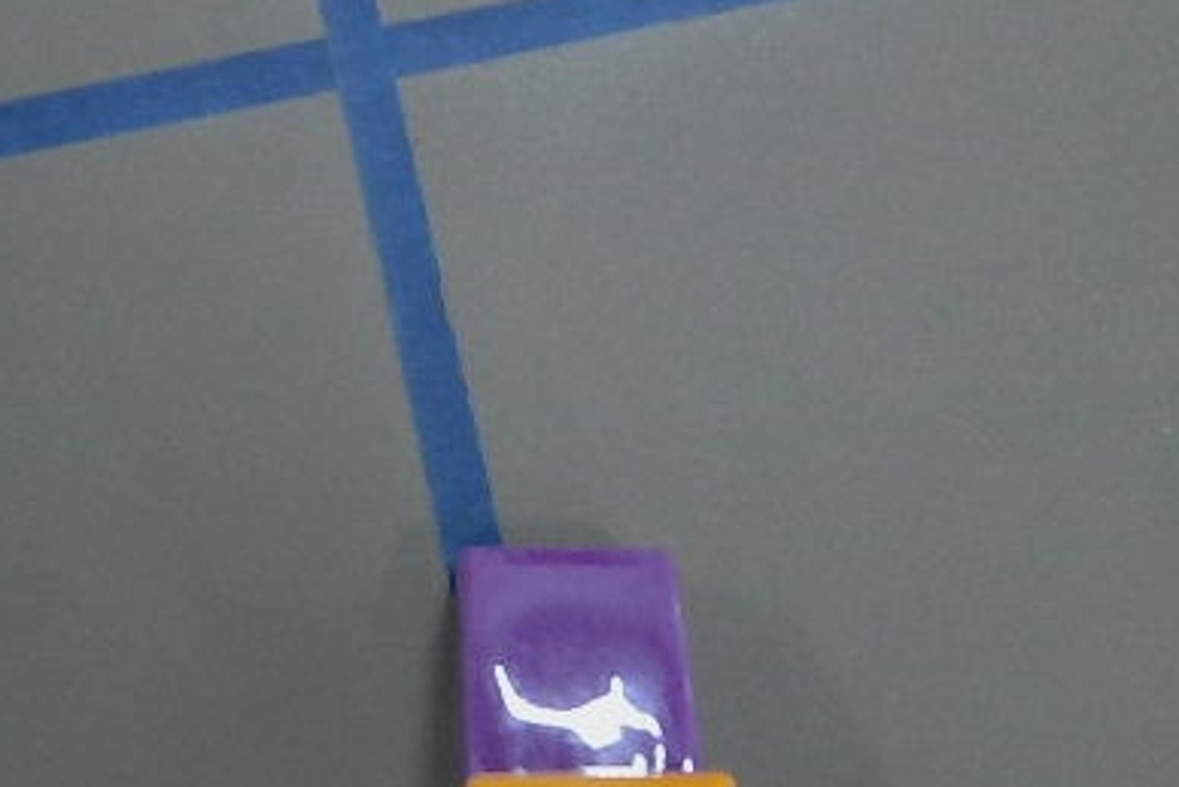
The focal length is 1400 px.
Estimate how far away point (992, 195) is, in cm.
23.9
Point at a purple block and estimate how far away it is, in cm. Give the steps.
Location: (572, 636)
Endpoints: (463, 660), (685, 660)
Span in the image = 685 - 463 = 222 px
Actual span ≈ 3.1 cm
Depth = focal length * actual span / span in the image = 1400 * 3.1 / 222 = 19.5 cm
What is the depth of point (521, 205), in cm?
23.8
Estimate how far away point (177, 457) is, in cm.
22.8
